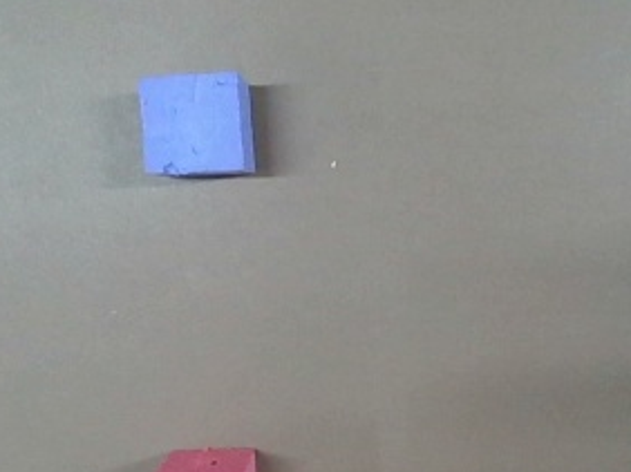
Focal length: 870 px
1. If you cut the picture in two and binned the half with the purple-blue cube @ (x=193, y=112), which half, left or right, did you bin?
Left.
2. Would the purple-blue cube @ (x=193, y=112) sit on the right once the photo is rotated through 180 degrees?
Yes.
